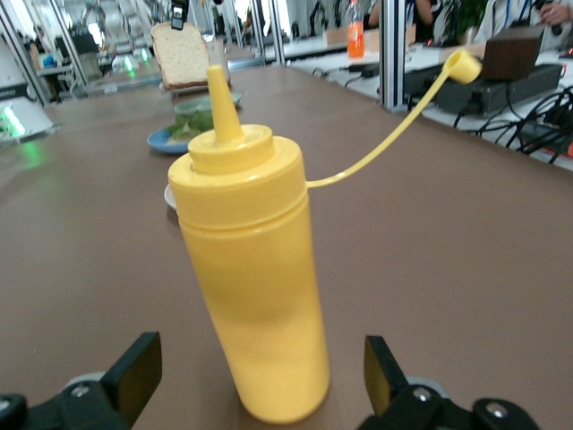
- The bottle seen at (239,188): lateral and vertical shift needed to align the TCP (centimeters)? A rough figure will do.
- Left 1 cm, up 7 cm.
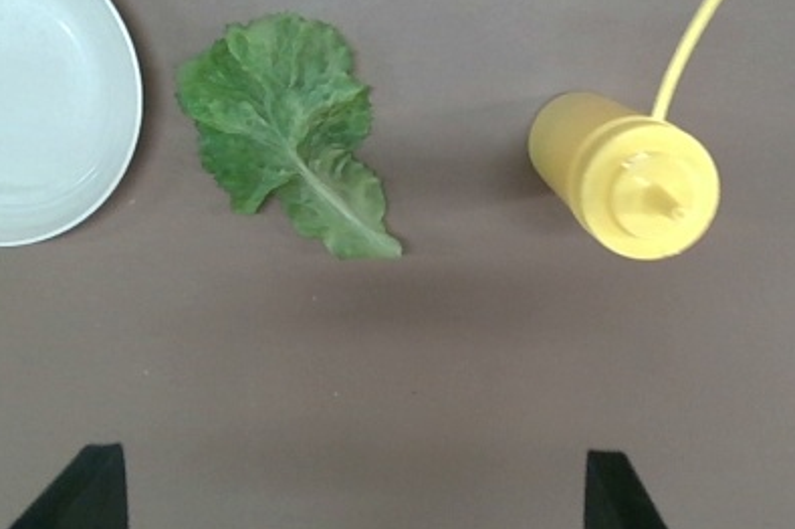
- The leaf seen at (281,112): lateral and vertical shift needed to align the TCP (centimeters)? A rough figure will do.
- Left 7 cm, up 7 cm.
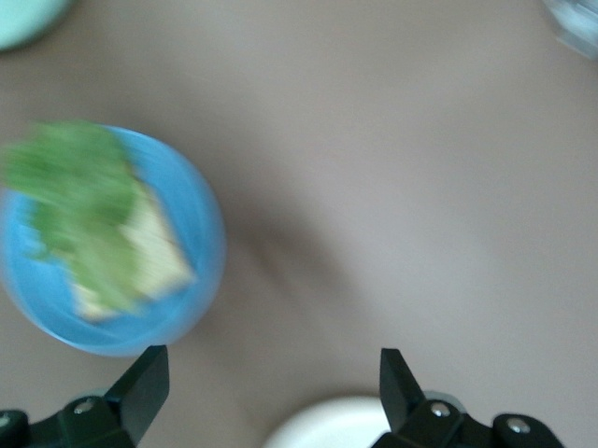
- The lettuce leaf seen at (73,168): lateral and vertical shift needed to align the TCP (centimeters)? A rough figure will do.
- Left 18 cm, up 9 cm.
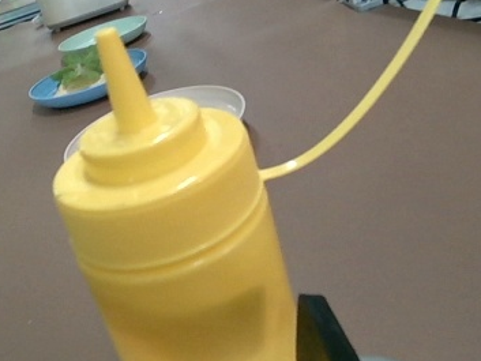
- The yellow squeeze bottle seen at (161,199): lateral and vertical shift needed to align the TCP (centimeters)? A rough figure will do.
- Right 1 cm, up 4 cm.
